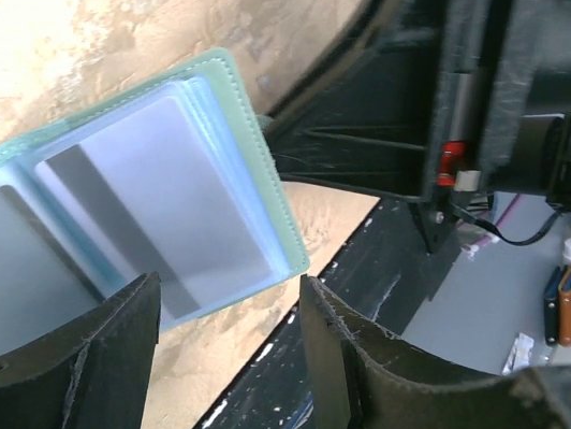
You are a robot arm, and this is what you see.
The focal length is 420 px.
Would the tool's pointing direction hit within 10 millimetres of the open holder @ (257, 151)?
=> No
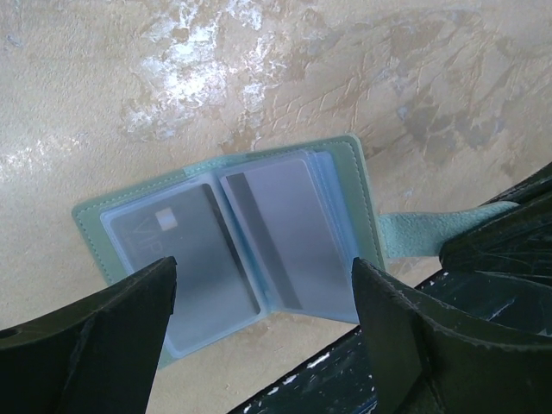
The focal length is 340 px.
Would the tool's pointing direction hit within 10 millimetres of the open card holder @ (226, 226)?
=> No
